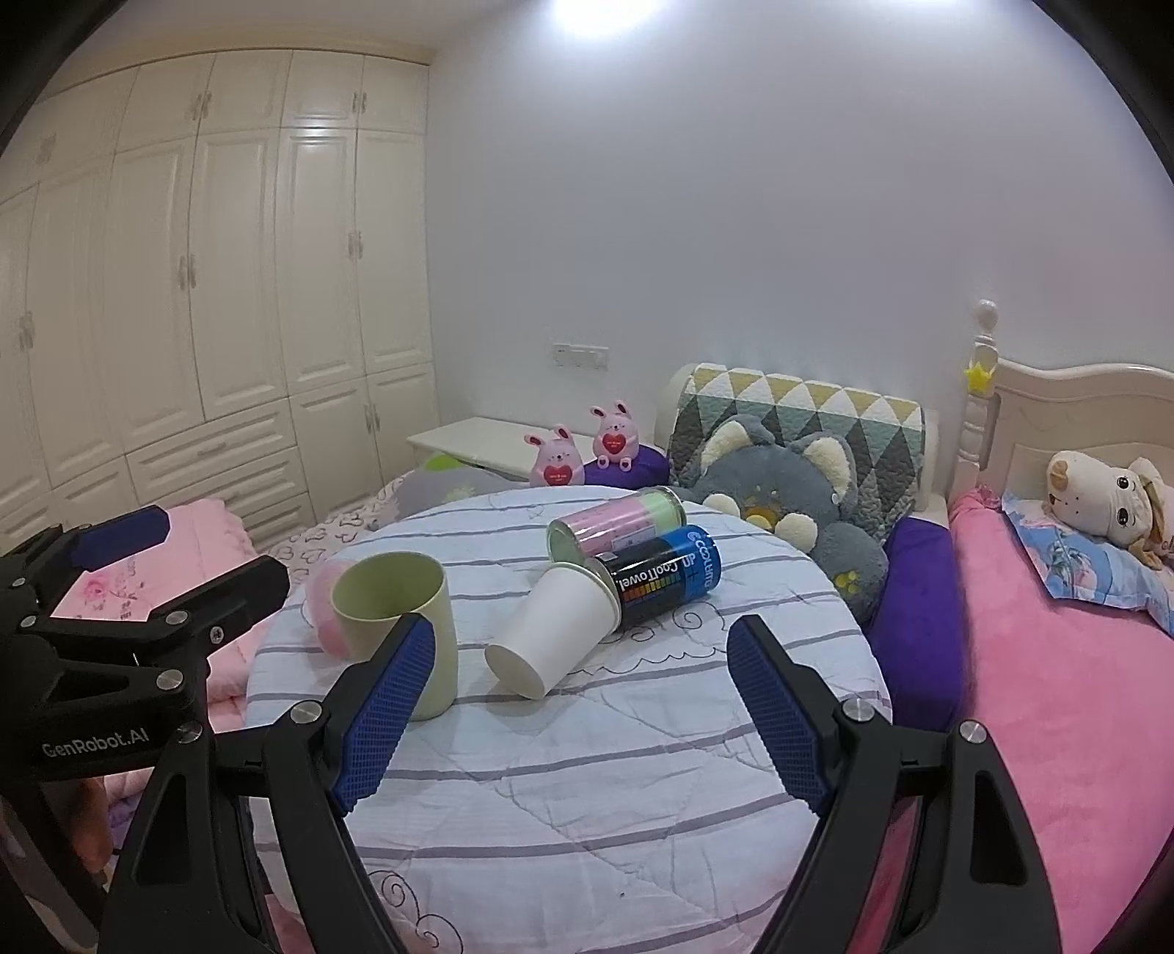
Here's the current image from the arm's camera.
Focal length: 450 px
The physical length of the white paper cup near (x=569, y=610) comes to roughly 10.2 centimetres.
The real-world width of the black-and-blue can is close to 6.0 centimetres.
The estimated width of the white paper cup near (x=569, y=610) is 5.8 centimetres.
